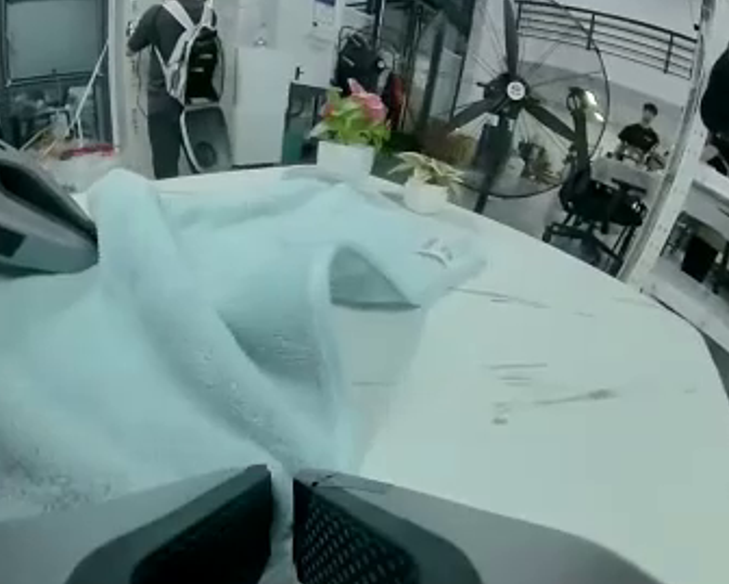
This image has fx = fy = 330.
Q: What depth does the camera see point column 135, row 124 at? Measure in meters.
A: 1.918 m
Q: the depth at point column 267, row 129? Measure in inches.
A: 105.7 in
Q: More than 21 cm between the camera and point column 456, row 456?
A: No
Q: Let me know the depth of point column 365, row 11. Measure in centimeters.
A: 356.3 cm
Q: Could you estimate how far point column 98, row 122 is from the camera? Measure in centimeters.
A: 204.0 cm
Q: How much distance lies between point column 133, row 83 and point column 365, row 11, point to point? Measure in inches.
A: 126.1 in
